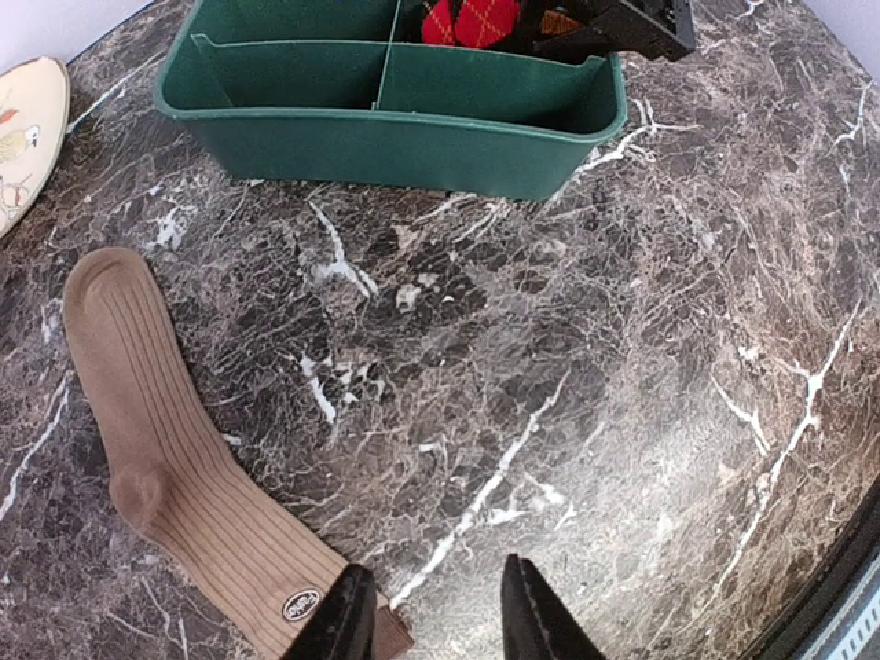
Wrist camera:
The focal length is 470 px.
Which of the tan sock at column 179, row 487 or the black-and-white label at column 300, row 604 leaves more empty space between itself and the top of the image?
The black-and-white label
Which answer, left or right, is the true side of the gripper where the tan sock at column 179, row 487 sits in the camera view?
Left
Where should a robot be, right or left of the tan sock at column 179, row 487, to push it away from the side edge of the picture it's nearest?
Left
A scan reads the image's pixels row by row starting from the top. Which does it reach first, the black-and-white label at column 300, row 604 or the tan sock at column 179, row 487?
The tan sock
